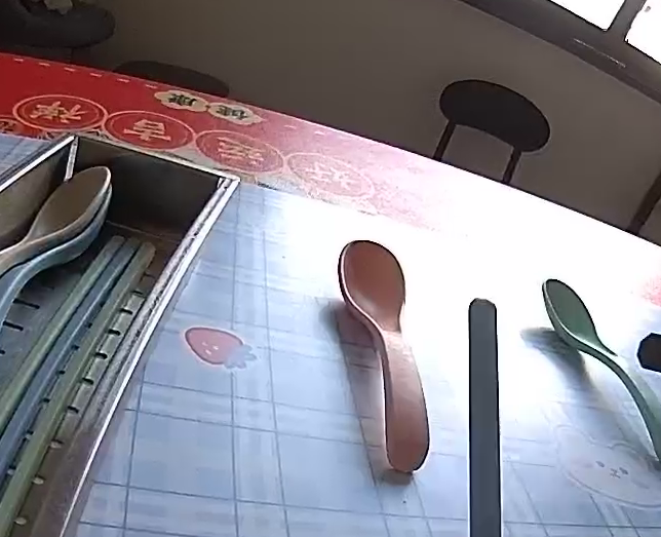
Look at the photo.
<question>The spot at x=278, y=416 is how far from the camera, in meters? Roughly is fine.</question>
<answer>0.23</answer>
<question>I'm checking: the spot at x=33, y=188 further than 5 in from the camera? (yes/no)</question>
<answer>yes</answer>
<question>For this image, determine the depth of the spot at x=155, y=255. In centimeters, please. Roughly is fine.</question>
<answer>30</answer>
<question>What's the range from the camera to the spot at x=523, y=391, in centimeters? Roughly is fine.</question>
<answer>30</answer>
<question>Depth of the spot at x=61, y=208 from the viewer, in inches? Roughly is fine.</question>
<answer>11</answer>
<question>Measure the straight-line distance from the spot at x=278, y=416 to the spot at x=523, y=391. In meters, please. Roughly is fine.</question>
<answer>0.14</answer>
